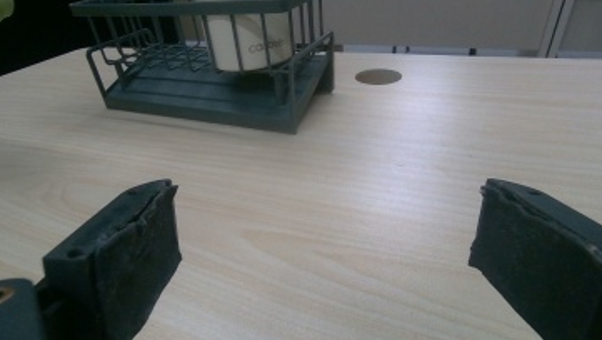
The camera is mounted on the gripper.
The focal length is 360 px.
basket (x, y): 214,97
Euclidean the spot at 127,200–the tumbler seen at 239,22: 22.7 cm.
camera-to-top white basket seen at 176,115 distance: Not in the image.
